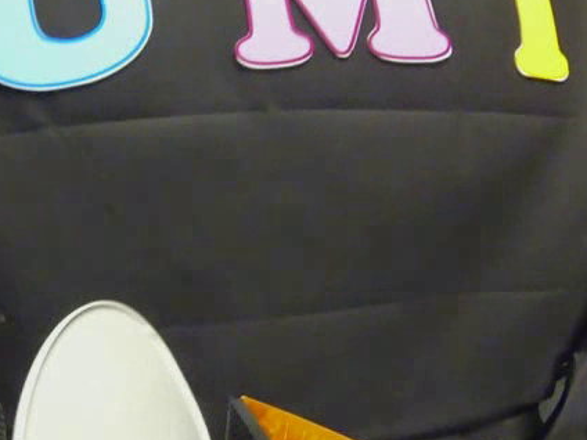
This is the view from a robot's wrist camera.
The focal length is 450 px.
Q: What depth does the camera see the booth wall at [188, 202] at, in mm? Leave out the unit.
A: 664
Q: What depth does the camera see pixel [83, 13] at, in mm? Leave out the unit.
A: 548
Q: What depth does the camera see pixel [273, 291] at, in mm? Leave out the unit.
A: 735
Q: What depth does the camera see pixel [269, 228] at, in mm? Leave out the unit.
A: 702
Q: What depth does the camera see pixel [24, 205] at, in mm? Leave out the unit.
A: 605
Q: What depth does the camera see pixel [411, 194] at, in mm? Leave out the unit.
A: 736
